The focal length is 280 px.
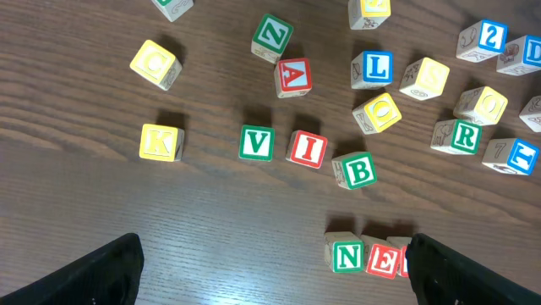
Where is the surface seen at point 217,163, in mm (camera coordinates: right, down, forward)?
(-55, 11, 275)

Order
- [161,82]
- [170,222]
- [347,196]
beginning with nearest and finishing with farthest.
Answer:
[161,82] < [170,222] < [347,196]

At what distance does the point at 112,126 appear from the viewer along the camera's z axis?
0.264m

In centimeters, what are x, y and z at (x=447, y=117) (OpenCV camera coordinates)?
(19.5, -3.9, 30.3)

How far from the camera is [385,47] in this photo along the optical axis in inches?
11.61

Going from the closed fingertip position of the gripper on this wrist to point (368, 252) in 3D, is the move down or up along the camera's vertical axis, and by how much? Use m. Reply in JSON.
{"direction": "down", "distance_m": 0.063}

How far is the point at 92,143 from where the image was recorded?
0.262m

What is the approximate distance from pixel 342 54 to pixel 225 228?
21.7 centimetres

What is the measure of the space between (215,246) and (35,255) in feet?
0.548

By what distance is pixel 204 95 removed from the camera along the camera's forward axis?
0.898 ft

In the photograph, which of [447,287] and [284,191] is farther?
[284,191]

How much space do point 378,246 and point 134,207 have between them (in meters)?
0.239

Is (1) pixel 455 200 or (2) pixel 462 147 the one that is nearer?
(2) pixel 462 147

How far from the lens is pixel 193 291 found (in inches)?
10.75

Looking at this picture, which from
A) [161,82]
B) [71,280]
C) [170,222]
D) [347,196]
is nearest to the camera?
[71,280]

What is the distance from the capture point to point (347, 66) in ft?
0.951

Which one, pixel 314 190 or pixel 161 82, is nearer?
pixel 161 82

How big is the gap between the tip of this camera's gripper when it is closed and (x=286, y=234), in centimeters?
19.5

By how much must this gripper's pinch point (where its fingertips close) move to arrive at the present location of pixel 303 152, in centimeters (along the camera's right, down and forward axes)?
(3.0, -3.4, 16.0)

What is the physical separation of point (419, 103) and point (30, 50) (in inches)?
15.49

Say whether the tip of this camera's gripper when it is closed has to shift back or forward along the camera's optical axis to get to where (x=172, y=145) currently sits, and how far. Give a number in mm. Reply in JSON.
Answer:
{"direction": "forward", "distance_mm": 146}

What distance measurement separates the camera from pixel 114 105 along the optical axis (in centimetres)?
26.4

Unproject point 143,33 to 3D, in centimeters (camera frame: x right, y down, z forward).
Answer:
(-12.7, -11.7, 26.7)

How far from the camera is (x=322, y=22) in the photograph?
0.287m

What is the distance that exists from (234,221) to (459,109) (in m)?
0.268

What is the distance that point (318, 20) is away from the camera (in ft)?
0.940

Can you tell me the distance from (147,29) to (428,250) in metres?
0.293
